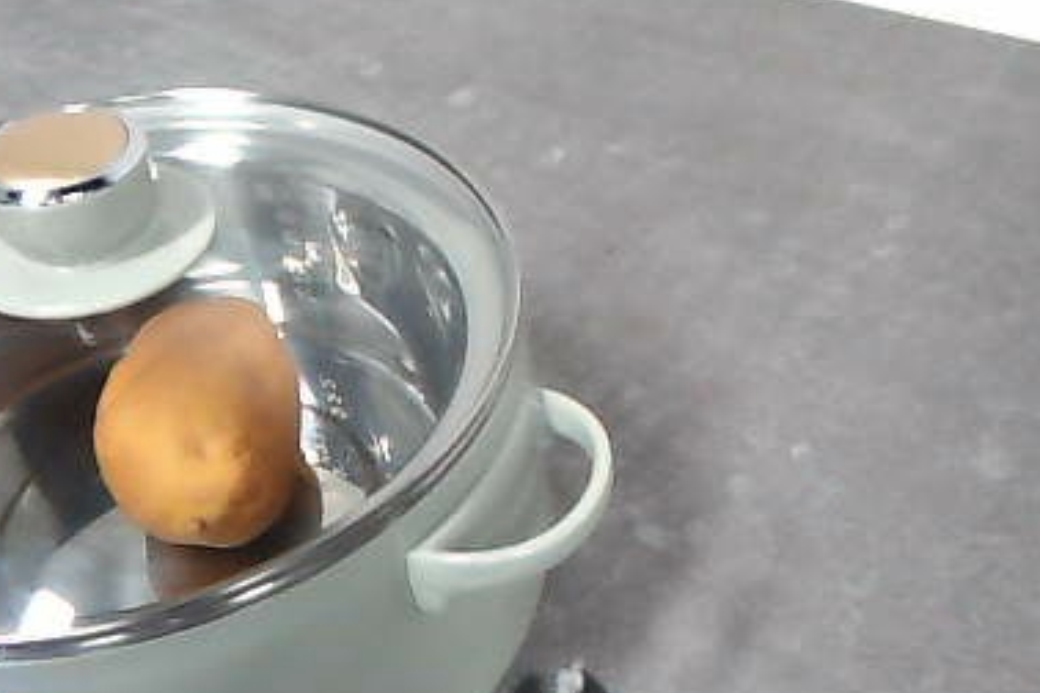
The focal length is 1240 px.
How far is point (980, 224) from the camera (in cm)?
60.2
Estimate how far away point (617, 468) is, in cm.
50.3
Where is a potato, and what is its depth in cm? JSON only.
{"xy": [202, 419], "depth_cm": 38.3}
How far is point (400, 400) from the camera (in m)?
0.454
